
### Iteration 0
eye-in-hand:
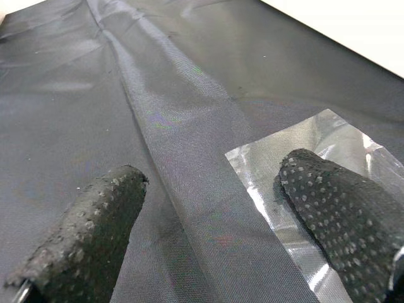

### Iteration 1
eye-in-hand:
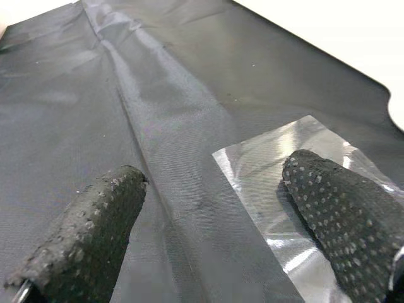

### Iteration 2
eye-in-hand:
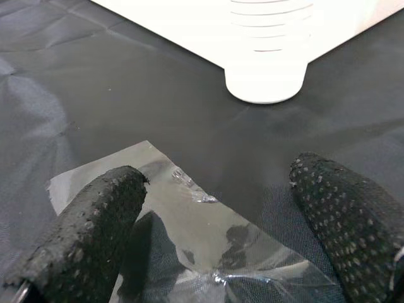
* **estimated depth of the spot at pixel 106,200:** 0.07 m.
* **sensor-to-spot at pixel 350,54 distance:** 0.21 m.
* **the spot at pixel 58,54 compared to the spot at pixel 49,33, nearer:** The spot at pixel 58,54.
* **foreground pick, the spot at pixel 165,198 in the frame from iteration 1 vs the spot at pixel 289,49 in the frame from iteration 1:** The spot at pixel 165,198 in the frame from iteration 1.
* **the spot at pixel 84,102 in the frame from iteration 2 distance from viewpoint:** 0.21 m.
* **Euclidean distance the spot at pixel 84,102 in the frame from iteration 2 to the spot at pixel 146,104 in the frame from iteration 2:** 0.05 m.
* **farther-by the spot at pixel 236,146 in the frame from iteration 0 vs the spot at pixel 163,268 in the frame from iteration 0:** 0.03 m.
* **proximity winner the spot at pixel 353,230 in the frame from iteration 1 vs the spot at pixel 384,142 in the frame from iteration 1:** The spot at pixel 353,230 in the frame from iteration 1.
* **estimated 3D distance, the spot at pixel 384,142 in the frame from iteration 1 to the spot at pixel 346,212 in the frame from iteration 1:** 0.07 m.
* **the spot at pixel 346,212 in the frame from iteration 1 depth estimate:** 0.07 m.
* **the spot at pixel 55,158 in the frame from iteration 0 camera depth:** 0.15 m.
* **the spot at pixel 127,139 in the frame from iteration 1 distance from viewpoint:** 0.17 m.
